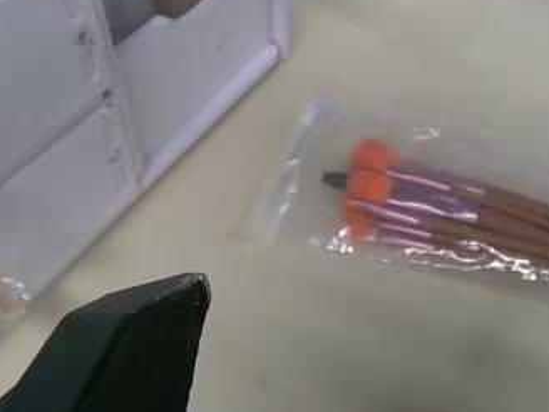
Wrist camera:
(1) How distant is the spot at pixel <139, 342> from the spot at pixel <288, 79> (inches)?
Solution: Estimated: 11.2 in.
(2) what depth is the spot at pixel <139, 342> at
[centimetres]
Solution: It's roughly 7.6 cm from the lens.
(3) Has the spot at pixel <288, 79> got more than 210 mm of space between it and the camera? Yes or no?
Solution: yes
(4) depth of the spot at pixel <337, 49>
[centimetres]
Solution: That's 36.4 cm.
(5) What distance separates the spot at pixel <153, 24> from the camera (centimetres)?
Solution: Approximately 25.8 cm.
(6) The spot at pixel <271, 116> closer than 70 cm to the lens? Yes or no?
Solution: yes
